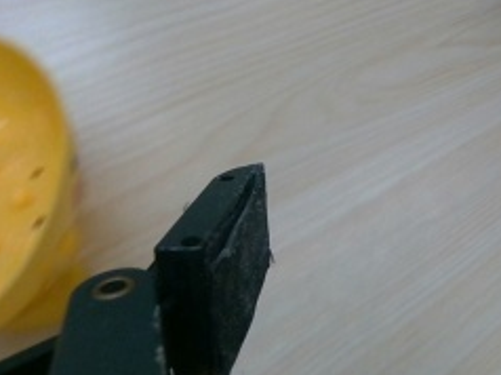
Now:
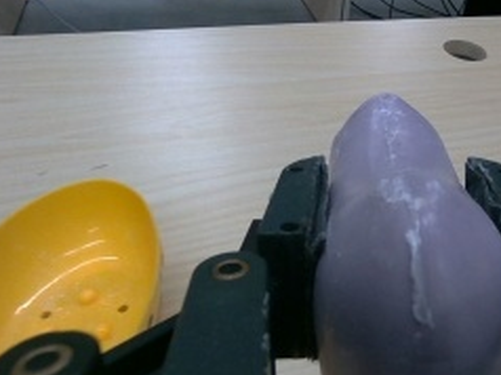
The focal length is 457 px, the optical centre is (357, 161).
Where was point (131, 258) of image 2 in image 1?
[27, 120]
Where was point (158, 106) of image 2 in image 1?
out of view
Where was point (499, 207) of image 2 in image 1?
on the gripper
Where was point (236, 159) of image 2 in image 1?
[118, 13]
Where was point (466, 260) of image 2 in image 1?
moved
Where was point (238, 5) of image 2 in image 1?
out of view
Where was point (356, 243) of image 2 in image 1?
moved
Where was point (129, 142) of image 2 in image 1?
out of view
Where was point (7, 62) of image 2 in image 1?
out of view
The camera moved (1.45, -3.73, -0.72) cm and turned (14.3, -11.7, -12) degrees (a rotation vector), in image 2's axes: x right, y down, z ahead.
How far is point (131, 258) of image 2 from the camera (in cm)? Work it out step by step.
In image 1: (27, 120)
Lens distortion: small
With the camera's turn undone = (27, 120) rotated by (-14.3, 11.7, 12) degrees = (156, 181)
Parallax in y = 181 - 258 = -77 px
Pixels from centre = 181 - 161 = 20 px
Depth = (focal length * move down - pixels from centre * move ahead) / parallax = (457 * (-3.73) - 20 * (-0.72)) / (-77) = (-1704.61 - (-14.4)) / (-77) = -1690.21 / (-77) = 22.0 cm
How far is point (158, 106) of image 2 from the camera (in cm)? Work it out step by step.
In image 1: out of view, so can't triangulate
Depth by eye: about 36.2 cm
